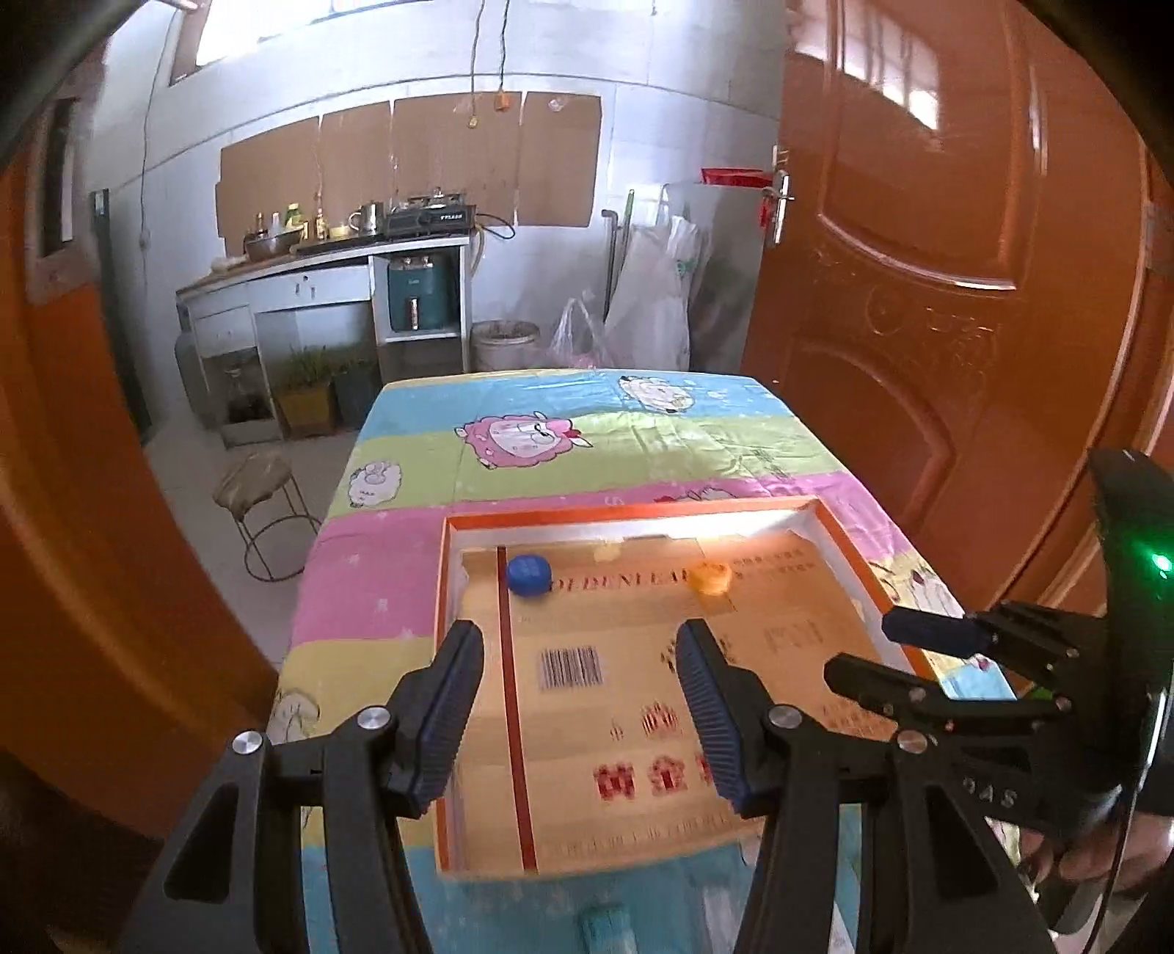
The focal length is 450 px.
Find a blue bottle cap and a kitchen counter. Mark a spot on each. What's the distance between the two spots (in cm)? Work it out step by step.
Blue bottle cap: pixel (527, 574), depth ≈ 28.8 cm
Kitchen counter: pixel (323, 272), depth ≈ 119.4 cm
Gap across the image ≈ 121.1 cm
Depth gap = 119.4 - 28.8 = 90.6 cm
Total distance = √(gap across the image² + depth gap²) = √(121.1² + 90.6²) = 151.2 cm
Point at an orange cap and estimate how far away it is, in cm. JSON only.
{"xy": [710, 578], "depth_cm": 29.5}
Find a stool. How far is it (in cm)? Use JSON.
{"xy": [253, 480], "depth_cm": 95.7}
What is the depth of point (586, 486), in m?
0.392
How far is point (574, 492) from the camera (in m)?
0.385
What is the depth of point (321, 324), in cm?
155.9
